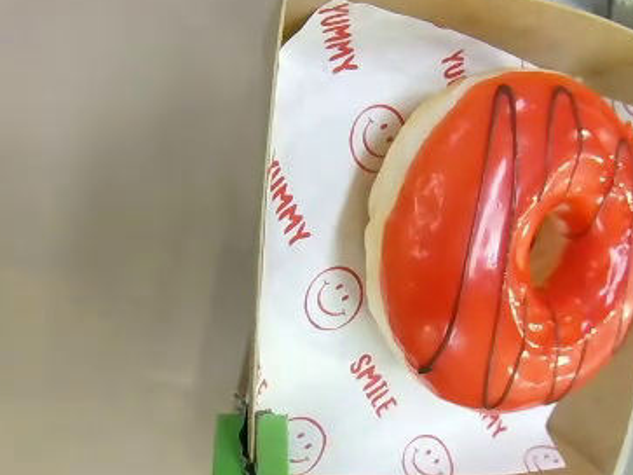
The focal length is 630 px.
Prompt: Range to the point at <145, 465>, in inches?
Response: 16.6 inches

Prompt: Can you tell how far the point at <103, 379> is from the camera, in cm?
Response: 40.4 centimeters

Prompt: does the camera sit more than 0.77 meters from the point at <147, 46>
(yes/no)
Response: no

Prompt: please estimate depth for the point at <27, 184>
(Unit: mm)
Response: 370 millimeters

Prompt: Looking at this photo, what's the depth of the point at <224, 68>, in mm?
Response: 415 millimeters

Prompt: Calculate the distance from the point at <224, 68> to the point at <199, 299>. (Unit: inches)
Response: 6.2 inches

